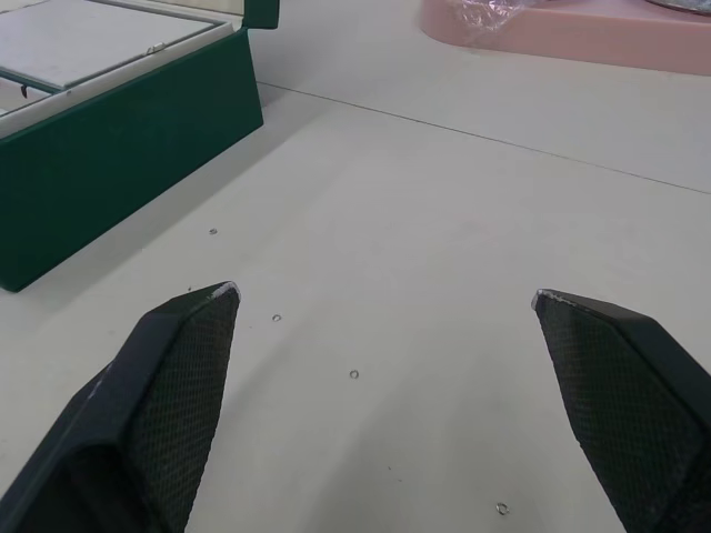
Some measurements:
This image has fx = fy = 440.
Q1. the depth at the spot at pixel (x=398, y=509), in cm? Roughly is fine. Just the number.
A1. 12

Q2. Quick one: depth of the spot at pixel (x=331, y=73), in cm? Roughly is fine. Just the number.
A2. 33

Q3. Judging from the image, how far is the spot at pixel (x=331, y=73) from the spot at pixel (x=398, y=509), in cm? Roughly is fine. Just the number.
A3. 30

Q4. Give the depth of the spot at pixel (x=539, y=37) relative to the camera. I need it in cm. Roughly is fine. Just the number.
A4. 35

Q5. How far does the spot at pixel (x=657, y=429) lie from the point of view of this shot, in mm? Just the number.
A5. 63

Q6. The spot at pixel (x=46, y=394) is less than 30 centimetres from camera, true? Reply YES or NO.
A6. YES.

